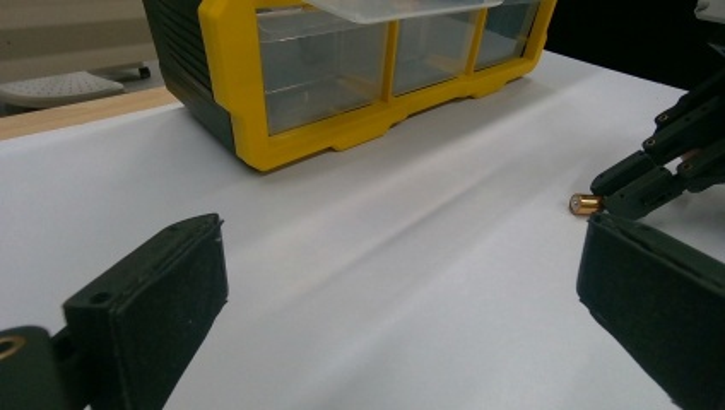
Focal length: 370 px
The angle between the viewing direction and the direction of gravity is 51°.
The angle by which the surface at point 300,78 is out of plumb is 2°.
